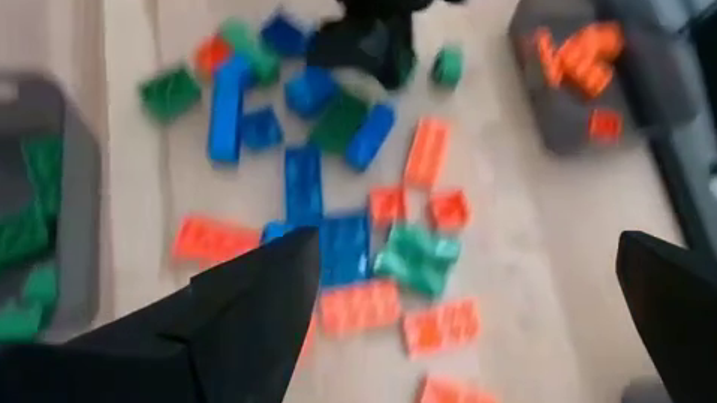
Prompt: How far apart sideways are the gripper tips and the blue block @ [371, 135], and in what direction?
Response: 2.5 inches to the left

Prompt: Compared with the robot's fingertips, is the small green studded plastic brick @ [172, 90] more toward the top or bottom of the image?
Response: top

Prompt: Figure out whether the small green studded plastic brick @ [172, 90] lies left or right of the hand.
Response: left

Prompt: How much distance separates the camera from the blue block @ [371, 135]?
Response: 17.6 inches

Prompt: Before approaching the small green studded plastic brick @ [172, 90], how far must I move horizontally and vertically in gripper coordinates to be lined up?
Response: 9.5 inches to the left / 1.4 inches down

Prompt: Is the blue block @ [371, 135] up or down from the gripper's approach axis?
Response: down

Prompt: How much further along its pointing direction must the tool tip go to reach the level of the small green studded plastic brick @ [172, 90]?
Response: 13.0 inches

